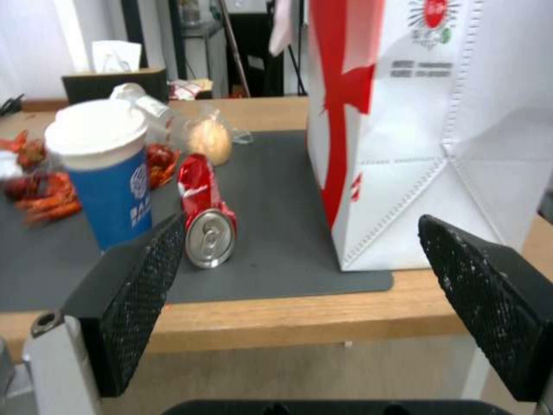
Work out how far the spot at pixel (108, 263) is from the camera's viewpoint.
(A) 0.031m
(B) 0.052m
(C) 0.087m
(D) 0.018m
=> (C) 0.087m
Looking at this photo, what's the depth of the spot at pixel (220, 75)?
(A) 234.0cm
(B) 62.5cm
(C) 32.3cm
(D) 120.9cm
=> (A) 234.0cm
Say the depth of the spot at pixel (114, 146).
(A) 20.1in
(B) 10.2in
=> (B) 10.2in
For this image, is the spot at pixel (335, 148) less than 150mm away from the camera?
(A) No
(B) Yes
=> (A) No
